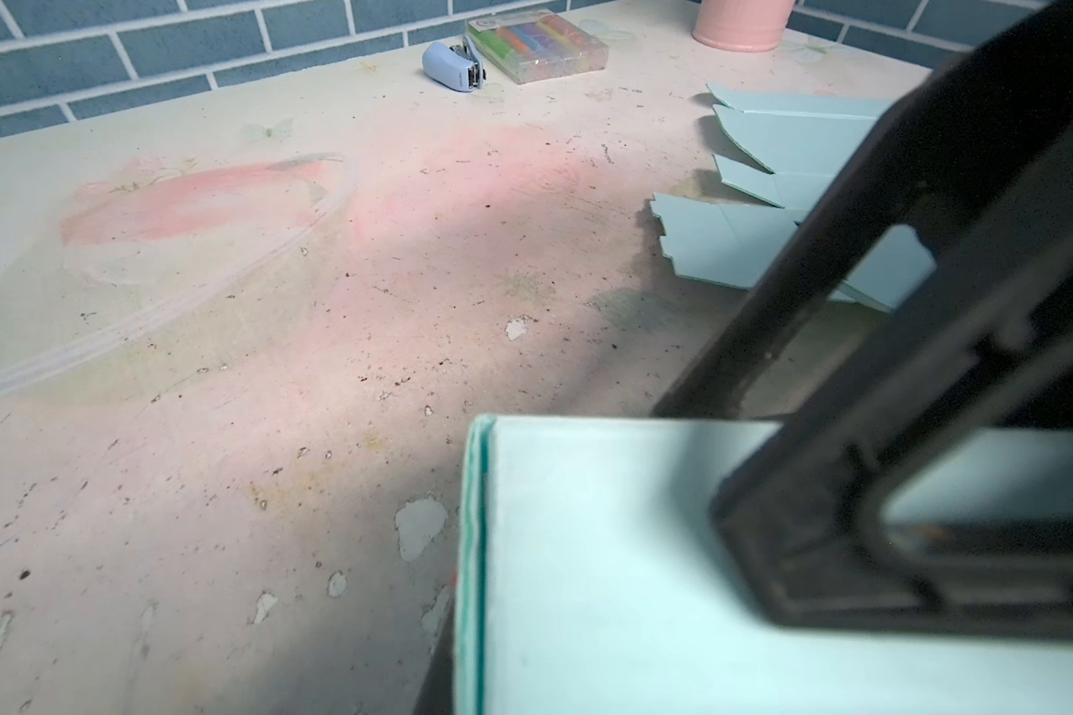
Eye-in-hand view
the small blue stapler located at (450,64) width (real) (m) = 0.051
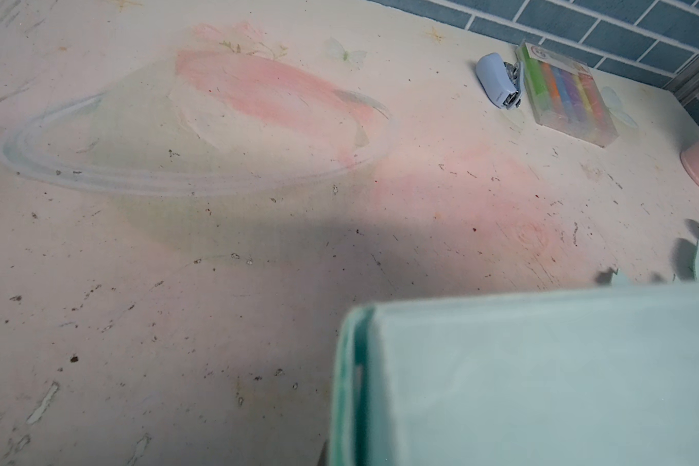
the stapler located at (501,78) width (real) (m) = 0.054
